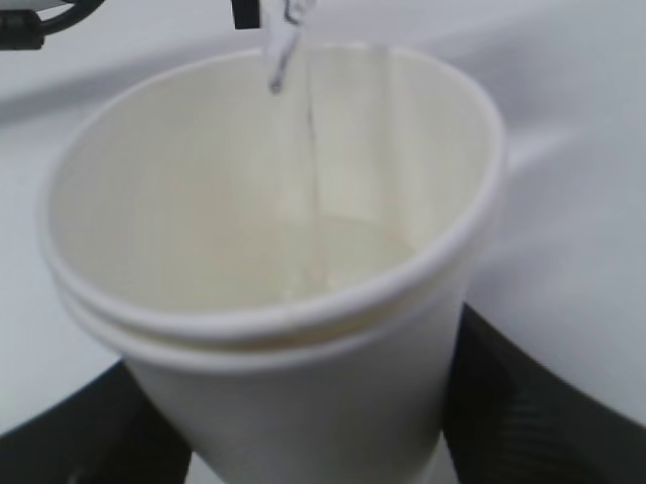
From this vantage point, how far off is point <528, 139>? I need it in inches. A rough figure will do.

10 in or so.

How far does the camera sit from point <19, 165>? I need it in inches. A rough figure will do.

Estimated at 12 in.

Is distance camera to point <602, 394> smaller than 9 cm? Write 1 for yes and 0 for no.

0

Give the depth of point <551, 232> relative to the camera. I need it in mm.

Estimated at 200 mm.

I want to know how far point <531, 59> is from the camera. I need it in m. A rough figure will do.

Depth: 0.32 m.

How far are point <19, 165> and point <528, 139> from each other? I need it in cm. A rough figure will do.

29 cm

